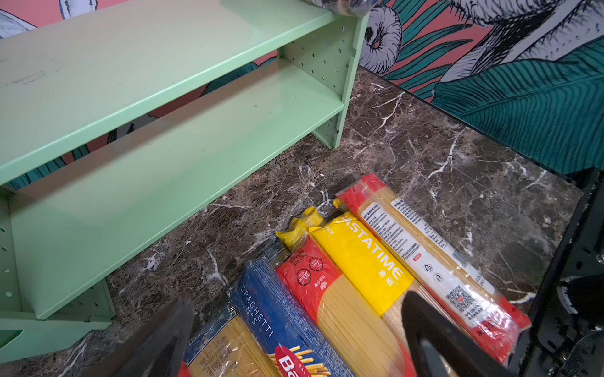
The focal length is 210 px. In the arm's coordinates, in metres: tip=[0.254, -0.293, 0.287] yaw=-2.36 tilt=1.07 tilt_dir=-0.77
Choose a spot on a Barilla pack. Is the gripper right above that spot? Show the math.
Barilla pack: at (277, 313)
Where the gripper would land: (299, 326)
Offset right in the picture ≈ -0.026 m
Offset up in the picture ≈ 0.012 m
Picture right, in the arm's axes = (cos(yaw), sin(yaw)) = (cos(-2.36), sin(-2.36)) = (-0.710, -0.704)
Picture up, in the arm's axes = (-sin(yaw), cos(yaw)) = (0.704, -0.710)
Move = offset right * picture right + offset up * picture up = -0.026 * (-0.710, -0.704) + 0.012 * (0.704, -0.710) = (0.027, 0.010) m
Goal = tip + move = (0.254, -0.293) + (0.027, 0.010) = (0.281, -0.283) m
Length of the move = sqrt(0.027^2 + 0.010^2) = 0.029 m
Lined up (within 0.02 m)? 0.029 >= 0.02, so no
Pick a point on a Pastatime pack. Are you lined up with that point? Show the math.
Pastatime pack: at (362, 258)
Where the gripper would land: (299, 326)
Offset right in the picture ≈ 0.099 m
Offset up in the picture ≈ 0.083 m
Picture right, in the arm's axes = (cos(yaw), sin(yaw)) = (cos(-2.36), sin(-2.36)) = (-0.710, -0.704)
Picture up, in the arm's axes = (-sin(yaw), cos(yaw)) = (0.704, -0.710)
Move = offset right * picture right + offset up * picture up = 0.099 * (-0.710, -0.704) + 0.083 * (0.704, -0.710) = (-0.012, -0.129) m
Goal = tip + move = (0.254, -0.293) + (-0.012, -0.129) = (0.242, -0.422) m
Length of the move = sqrt((-0.012)^2 + (-0.129)^2) = 0.130 m
Lined up (within 0.02 m)? 0.130 >= 0.02, so no
